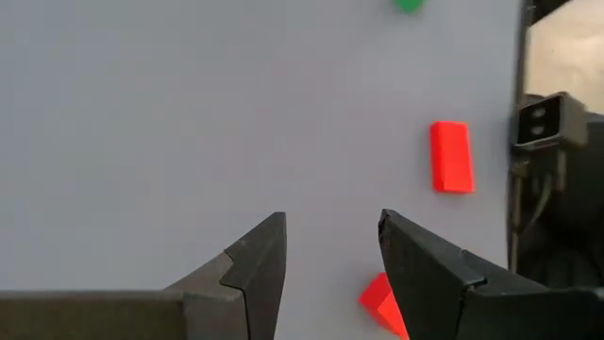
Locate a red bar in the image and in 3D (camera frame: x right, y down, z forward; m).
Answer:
(452,156), at (0.123, -0.014, 0.252)

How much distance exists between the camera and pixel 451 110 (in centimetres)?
28.1

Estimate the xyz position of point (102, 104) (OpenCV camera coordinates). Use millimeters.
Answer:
(-131, -44, 196)

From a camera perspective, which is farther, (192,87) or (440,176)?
(440,176)

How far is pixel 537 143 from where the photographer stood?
0.27m

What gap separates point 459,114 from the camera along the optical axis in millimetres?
282

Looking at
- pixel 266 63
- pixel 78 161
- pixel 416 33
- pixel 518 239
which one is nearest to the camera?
pixel 78 161

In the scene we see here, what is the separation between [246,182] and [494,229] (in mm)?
213

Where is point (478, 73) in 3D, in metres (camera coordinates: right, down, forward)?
(0.175, -0.101, 0.306)

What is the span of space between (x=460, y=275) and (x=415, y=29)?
294mm

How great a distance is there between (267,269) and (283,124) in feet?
0.54

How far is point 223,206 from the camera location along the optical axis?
0.664 ft

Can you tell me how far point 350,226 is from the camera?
224 millimetres

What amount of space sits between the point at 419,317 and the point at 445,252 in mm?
18

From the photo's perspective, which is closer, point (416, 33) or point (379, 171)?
point (379, 171)

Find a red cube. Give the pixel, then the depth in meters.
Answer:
(379, 302), 0.198 meters

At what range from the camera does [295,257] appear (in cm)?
20.8

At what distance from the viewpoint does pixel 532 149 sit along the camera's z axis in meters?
0.27

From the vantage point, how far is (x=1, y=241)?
6.51 inches
